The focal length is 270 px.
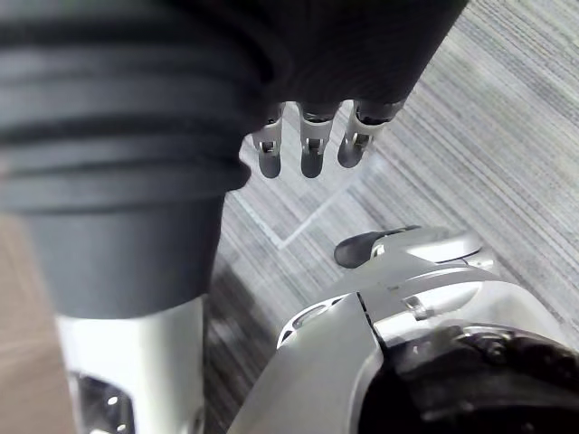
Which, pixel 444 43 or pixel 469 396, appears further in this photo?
pixel 444 43

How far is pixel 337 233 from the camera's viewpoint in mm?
573

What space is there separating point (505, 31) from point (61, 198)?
0.74m

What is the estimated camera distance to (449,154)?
522mm

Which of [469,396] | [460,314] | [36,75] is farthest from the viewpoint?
[460,314]

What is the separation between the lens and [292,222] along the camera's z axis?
602 mm

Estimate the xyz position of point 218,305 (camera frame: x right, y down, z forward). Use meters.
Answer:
(-0.154, 0.185, 0.646)

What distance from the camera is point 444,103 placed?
0.53m

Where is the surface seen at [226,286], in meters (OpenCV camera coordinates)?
(-0.134, 0.139, 0.642)

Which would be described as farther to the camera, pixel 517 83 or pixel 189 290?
pixel 517 83

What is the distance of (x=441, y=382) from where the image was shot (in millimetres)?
89

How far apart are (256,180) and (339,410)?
579mm

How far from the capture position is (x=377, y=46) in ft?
0.24

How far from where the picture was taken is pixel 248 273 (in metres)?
0.63

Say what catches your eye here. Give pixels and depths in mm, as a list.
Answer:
- floor (507,108): 498 mm

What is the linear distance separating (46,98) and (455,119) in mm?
629

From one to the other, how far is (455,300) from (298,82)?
0.11 metres

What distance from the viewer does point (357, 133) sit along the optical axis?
6.09 inches
